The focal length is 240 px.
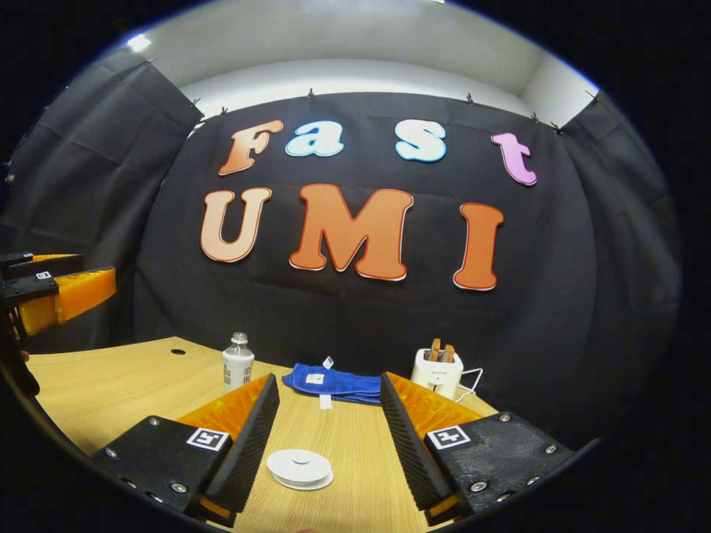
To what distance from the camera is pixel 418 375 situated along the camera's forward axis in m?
0.459

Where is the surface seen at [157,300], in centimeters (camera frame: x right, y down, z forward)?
(-79.3, 15.2, 69.9)

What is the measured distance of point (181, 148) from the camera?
884mm

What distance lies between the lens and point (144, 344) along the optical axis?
1.754 feet

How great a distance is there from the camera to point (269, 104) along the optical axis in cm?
90.8

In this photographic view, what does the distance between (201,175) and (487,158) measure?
1167 millimetres

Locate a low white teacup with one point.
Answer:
(300, 468)

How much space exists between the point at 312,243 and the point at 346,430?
559 millimetres

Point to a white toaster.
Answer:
(438, 372)

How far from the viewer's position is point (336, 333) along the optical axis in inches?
26.17

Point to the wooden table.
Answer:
(109,385)

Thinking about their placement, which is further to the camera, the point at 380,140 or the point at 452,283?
the point at 380,140

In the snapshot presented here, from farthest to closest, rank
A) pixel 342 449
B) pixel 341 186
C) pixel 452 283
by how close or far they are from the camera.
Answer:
1. pixel 341 186
2. pixel 452 283
3. pixel 342 449

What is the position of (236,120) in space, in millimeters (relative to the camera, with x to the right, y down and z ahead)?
(-584, -883, 895)

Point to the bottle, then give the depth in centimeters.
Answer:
(238,363), 33.0 centimeters

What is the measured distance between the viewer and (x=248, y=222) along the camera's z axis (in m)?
0.711

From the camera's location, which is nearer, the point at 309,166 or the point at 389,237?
the point at 389,237

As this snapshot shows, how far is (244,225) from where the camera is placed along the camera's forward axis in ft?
2.330

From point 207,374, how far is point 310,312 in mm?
372

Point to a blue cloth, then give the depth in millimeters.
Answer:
(332, 383), 562 millimeters

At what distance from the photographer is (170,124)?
758mm

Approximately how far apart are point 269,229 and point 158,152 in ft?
2.880
